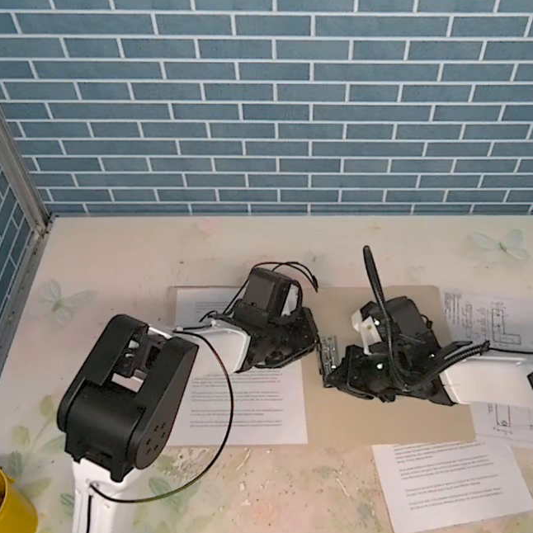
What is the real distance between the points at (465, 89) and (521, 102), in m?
0.109
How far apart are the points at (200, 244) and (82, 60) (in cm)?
39.1
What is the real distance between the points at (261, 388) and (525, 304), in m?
0.509
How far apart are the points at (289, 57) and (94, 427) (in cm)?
68.7
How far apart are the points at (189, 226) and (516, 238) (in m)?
0.661
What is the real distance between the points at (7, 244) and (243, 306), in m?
0.589
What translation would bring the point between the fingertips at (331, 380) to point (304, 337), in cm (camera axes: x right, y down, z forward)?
-4.3, -7.5, -4.5
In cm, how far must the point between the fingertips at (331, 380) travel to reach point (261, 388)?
11.4
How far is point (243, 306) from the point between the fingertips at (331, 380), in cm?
22.4
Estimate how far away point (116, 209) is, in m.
1.288
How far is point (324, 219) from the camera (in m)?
1.246
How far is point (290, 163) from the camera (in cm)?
117.6
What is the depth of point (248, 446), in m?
0.927
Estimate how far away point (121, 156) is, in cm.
116.6
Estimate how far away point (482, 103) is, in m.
1.073
